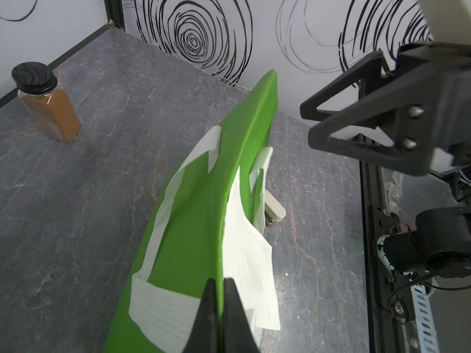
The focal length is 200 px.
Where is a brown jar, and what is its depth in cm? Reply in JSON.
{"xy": [41, 93], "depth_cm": 25.7}
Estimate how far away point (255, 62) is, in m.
0.505
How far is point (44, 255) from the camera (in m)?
0.259
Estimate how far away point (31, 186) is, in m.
0.291
